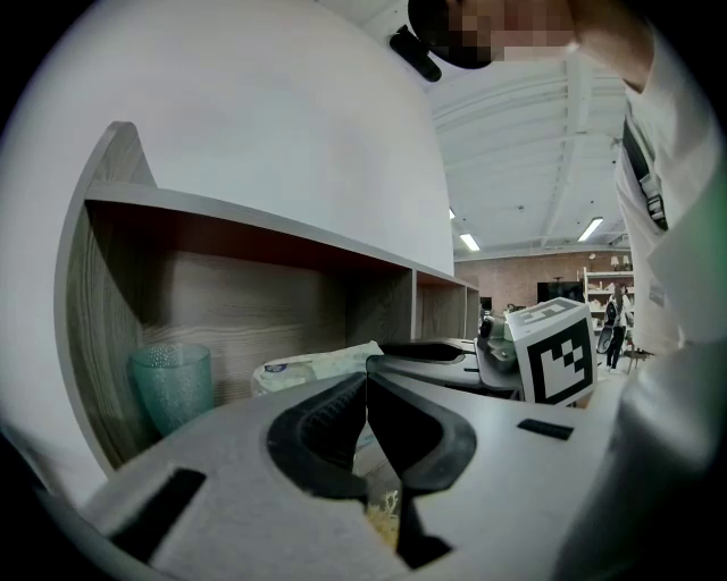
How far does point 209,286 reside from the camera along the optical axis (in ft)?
0.532

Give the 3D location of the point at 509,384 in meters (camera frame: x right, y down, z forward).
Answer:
(0.096, 0.063, 0.085)

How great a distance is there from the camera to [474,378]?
0.343ft

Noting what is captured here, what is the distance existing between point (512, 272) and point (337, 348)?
18.747 feet

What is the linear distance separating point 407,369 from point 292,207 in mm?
263

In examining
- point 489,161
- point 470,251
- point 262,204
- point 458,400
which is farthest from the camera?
point 470,251

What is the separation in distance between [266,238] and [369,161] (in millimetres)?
378

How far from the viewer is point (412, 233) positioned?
492 millimetres

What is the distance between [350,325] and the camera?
30.2 centimetres

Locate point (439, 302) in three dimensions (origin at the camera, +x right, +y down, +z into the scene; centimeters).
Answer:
(22.4, 3.8, 48.9)

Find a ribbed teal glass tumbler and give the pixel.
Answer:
[170,387]

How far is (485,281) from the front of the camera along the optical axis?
453.4 centimetres

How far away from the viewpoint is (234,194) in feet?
0.580

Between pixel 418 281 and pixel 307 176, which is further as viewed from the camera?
pixel 418 281

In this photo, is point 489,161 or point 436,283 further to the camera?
point 489,161

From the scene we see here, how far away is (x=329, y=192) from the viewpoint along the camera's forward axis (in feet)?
0.934

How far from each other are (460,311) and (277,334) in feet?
1.472

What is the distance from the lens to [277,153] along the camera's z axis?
0.212 m
